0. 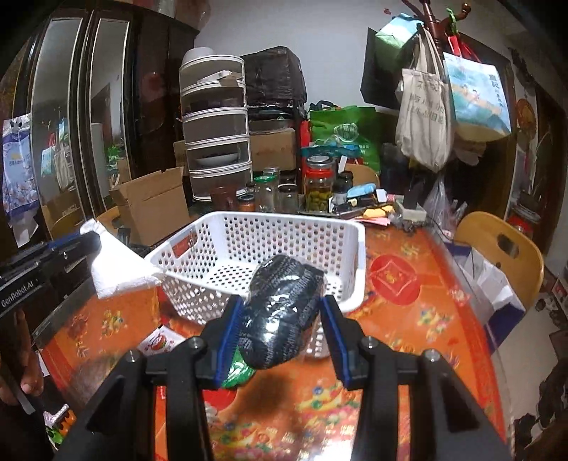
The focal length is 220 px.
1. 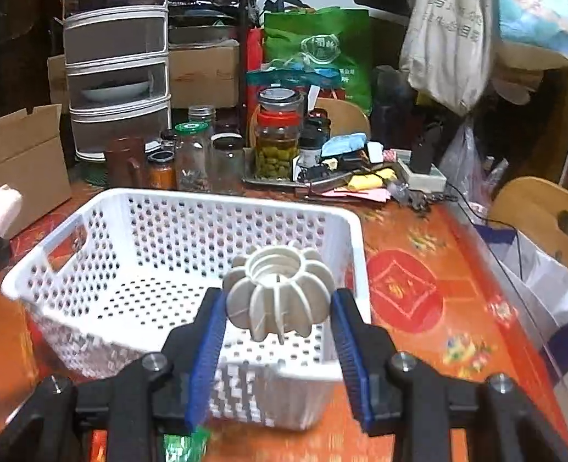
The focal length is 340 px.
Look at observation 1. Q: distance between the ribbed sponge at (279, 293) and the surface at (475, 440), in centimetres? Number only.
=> 7.9
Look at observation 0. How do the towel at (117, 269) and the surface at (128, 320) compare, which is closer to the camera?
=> towel at (117, 269)
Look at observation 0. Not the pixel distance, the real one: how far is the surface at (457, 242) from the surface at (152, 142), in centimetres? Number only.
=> 146.6
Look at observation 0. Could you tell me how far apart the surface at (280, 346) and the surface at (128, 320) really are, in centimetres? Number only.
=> 38.4
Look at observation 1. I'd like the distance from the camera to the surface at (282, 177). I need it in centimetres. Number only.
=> 66.7
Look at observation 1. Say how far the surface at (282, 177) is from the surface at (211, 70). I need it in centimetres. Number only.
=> 51.8
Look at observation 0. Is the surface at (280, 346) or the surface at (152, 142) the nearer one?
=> surface at (280, 346)
